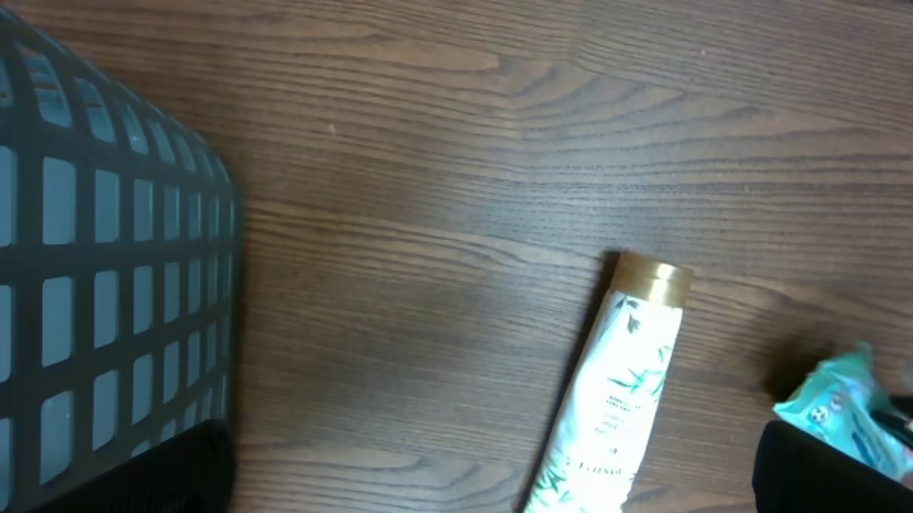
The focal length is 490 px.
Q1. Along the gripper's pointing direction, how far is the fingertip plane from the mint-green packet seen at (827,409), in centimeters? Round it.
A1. approximately 16 centimeters

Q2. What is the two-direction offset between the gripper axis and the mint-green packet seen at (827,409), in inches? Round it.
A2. right 8 inches and down 5 inches

